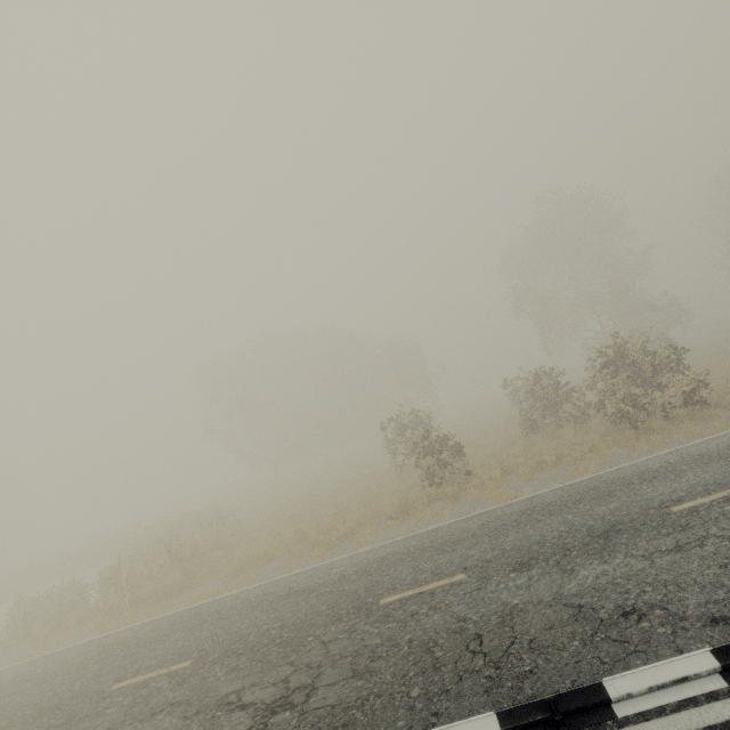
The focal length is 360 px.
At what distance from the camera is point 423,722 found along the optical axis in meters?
4.32

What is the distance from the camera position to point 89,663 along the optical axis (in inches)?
362

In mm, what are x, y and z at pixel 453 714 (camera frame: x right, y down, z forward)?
(1038, 4104, 4285)

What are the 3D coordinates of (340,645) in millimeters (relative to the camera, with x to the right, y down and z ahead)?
(-423, 4825, 6289)

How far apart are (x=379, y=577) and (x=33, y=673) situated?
32.9 ft

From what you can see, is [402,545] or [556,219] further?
[556,219]

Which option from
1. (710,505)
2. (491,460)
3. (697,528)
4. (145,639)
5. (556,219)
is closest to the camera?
(697,528)

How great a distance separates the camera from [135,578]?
15.6m

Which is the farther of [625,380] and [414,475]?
[414,475]

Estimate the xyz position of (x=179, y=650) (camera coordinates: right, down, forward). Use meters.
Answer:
(-4.13, 6.37, 8.14)

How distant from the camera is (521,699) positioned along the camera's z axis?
4.18 m

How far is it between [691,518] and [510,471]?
27.4ft

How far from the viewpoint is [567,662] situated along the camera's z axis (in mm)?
4449

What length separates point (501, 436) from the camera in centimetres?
2080

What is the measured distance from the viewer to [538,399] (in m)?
18.1

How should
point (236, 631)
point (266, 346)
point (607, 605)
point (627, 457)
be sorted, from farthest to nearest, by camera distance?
point (266, 346)
point (627, 457)
point (236, 631)
point (607, 605)

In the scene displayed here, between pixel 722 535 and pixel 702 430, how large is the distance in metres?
7.54

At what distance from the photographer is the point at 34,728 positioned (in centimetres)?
700

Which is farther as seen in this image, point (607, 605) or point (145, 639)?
point (145, 639)

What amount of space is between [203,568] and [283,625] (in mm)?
8561
